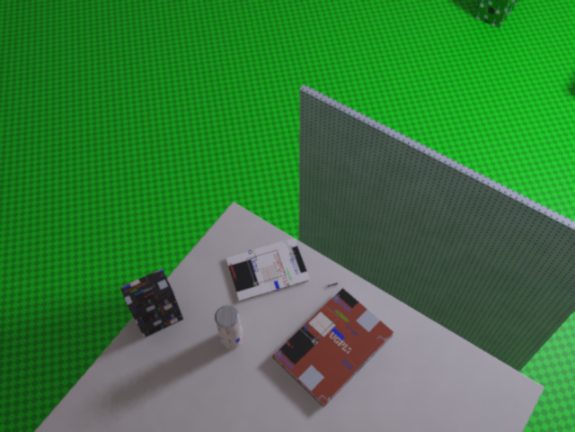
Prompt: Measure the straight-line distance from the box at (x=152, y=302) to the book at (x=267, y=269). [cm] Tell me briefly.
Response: Roughly 31 centimetres in a straight line.

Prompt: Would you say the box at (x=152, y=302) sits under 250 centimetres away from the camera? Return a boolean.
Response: true

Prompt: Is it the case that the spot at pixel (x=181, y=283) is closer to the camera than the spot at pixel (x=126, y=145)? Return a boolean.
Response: true

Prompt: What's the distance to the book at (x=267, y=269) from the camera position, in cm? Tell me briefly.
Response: 161 centimetres from the camera.

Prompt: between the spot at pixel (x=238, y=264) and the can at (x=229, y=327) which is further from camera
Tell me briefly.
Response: The spot at pixel (x=238, y=264).

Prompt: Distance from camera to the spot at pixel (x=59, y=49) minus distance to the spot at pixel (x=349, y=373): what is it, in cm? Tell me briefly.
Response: About 175 centimetres further away.

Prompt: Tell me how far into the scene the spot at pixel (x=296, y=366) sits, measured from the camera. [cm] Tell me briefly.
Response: I'd estimate 147 centimetres.

